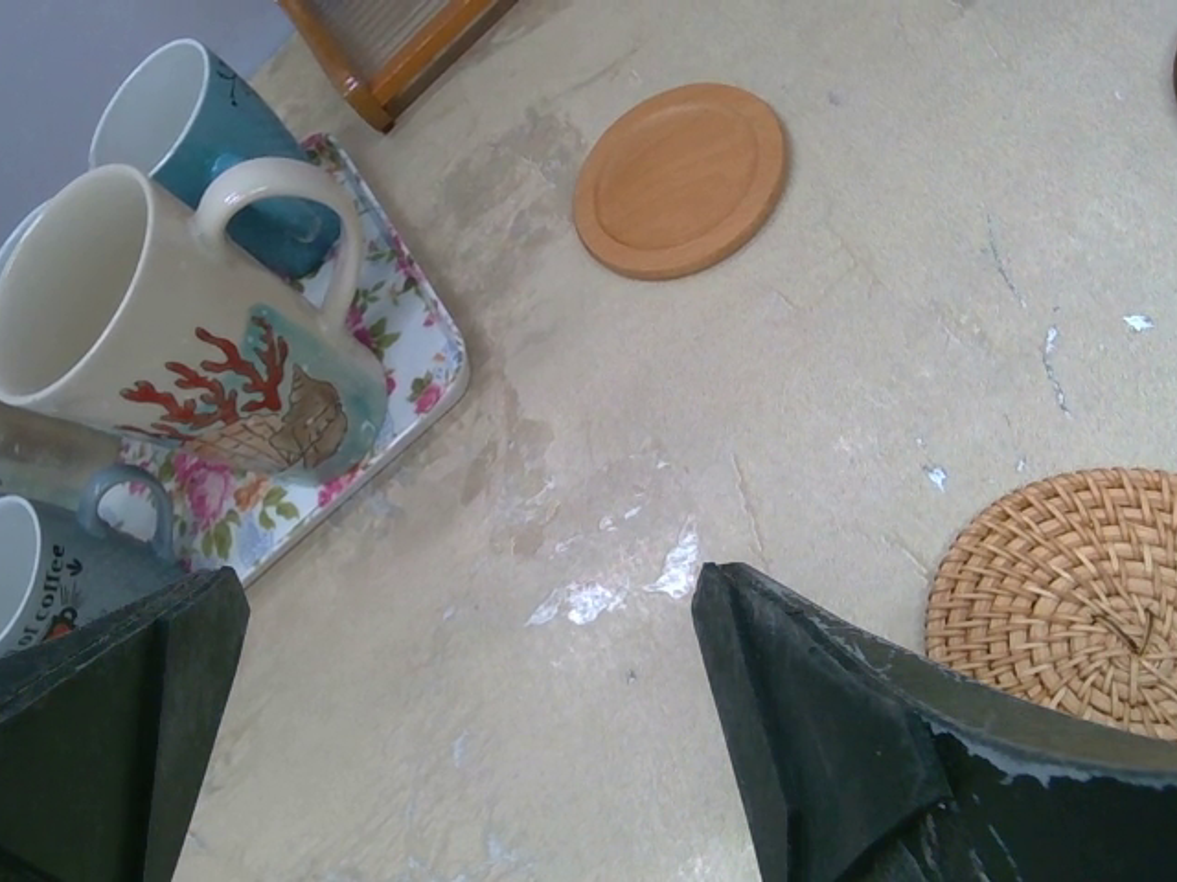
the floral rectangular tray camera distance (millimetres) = 391
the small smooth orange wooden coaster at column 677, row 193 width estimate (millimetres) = 88
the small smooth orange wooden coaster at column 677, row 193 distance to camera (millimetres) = 320
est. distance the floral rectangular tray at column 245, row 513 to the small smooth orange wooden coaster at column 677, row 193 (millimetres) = 251
